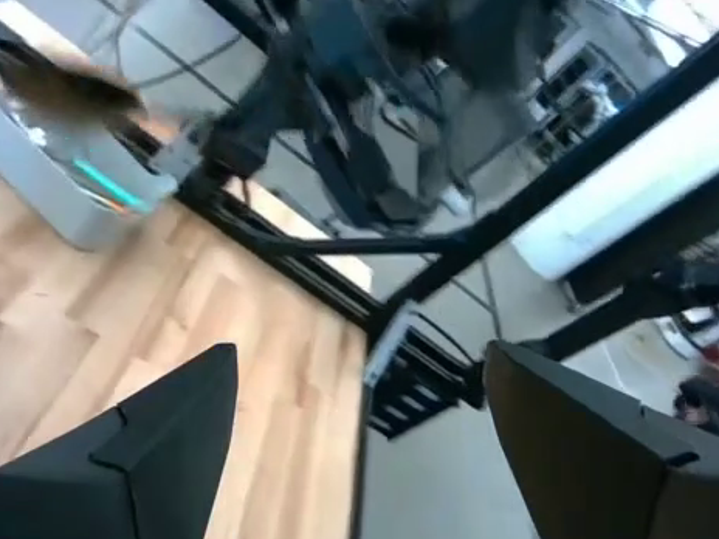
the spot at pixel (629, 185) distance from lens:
409 cm
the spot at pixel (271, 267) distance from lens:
80 cm
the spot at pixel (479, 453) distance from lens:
241 cm
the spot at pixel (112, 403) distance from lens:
48 cm
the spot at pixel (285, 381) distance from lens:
67 cm
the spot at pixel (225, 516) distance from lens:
50 cm
